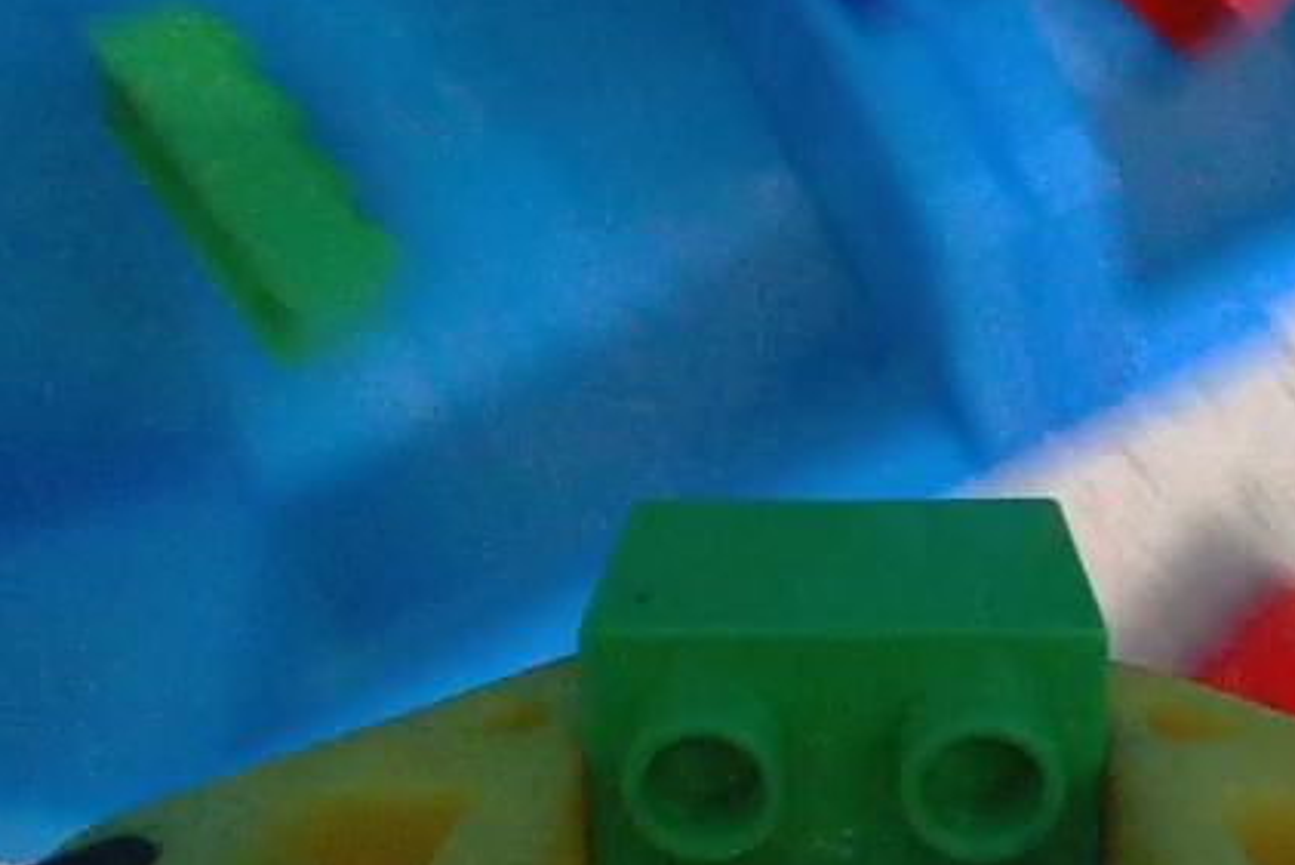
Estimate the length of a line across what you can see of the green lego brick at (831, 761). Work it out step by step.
Real size ~ 3.2 cm
Edges: (585, 761), (1105, 761)
Apparent size = 1105 - 585 = 520 px
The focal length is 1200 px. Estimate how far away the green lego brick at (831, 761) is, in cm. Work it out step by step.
Distance = focal length * real size / apparent size = 1200 * 3.2 / 520 = 7.4 cm
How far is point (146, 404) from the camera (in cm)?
21.5
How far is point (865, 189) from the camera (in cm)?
16.9
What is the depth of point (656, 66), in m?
0.247
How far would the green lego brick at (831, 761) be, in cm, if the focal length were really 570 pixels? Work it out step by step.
Distance = focal length * real size / apparent size = 570 * 3.2 / 520 = 3.5 cm
